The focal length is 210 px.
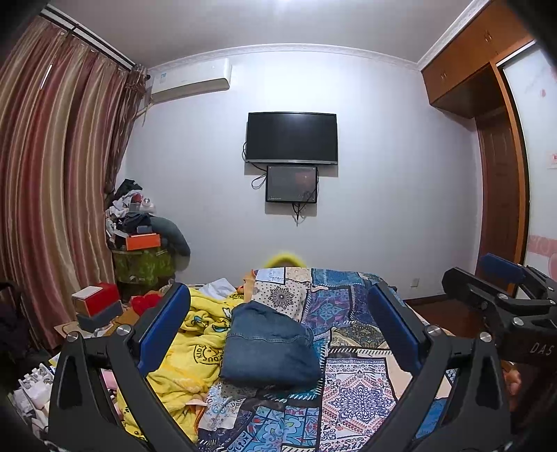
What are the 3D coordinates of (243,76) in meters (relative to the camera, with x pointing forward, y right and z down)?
(1.606, -0.330, -1.360)

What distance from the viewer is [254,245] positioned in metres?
1.761

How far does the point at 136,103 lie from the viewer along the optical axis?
1.558 m

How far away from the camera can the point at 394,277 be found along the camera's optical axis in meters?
1.732

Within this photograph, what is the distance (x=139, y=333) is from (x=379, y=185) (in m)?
1.864

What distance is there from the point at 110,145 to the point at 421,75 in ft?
10.623

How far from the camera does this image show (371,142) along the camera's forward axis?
1.621 meters

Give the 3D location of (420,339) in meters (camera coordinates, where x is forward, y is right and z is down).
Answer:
(0.065, 0.059, 0.048)

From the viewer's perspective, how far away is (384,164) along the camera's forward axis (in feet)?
5.357

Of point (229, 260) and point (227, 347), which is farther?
point (229, 260)

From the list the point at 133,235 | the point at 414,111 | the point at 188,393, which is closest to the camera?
the point at 188,393

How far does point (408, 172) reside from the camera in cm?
162.5

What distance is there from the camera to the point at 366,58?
1.529m

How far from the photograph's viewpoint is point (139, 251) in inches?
52.02

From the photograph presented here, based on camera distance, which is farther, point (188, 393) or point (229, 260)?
point (229, 260)

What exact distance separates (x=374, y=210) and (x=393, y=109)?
0.991 meters

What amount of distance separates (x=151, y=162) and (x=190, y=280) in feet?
3.902
